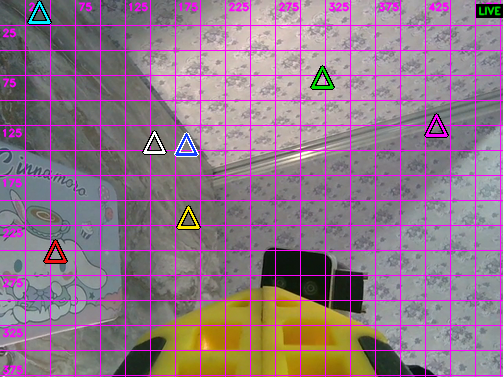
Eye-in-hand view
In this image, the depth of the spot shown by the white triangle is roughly 588 mm.
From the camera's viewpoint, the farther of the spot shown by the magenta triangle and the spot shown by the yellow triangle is the spot shown by the magenta triangle.
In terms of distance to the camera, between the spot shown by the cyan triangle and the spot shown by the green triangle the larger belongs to the spot shown by the green triangle.
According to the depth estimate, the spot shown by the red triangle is 227 mm from the camera.
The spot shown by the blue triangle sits 746 mm from the camera.
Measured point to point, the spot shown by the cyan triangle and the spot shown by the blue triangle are 399 mm apart.
